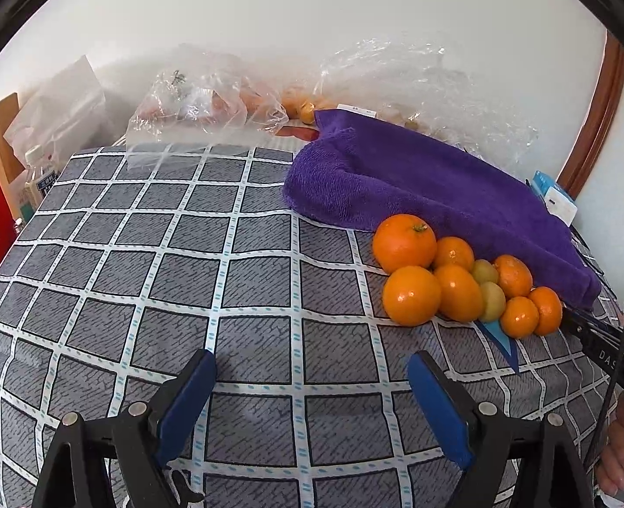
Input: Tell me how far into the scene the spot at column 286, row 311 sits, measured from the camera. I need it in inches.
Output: 5.2 in
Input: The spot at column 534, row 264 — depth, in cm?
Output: 18.5 cm
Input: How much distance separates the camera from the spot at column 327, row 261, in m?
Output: 0.169 m
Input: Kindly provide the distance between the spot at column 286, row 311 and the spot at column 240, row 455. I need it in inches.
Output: 2.9 in
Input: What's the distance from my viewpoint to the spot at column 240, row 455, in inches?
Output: 3.2 in
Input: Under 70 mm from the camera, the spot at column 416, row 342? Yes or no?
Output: no
